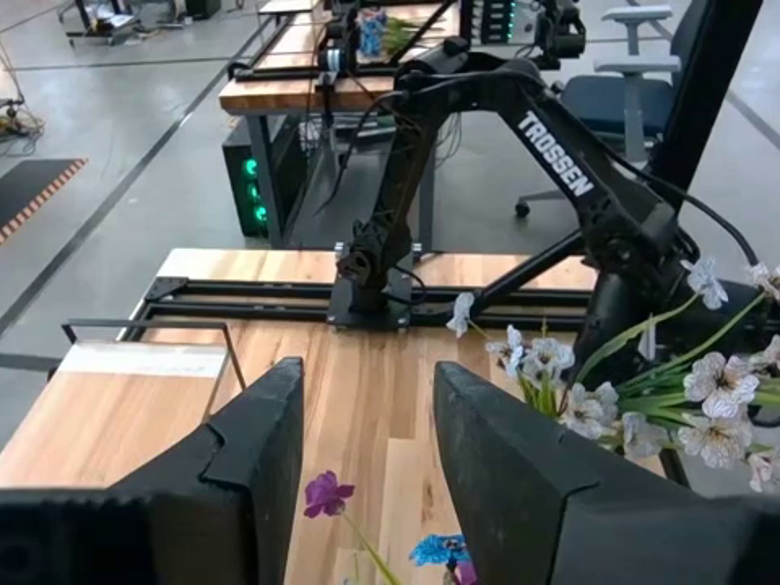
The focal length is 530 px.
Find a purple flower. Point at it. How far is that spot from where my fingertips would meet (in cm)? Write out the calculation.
Where the fingertips would meet: pixel (377, 388), depth ≈ 11.0 cm
Purple flower: pixel (327, 494), depth ≈ 35.3 cm
Forward = object depth - fingertip depth = 35.3 - 11.0 = 24.3 cm
Right of the fingertips ≈ -1.1 cm
Down from the fingertips ≈ 11.4 cm
Distance = sqrt(forward^2 + right^2 + down^2) = sqrt(24.3^2 + (-1.1)^2 + 11.4^2) = 26.9 cm
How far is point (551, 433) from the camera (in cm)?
7.3
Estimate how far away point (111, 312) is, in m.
2.216
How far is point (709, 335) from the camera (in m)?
0.463
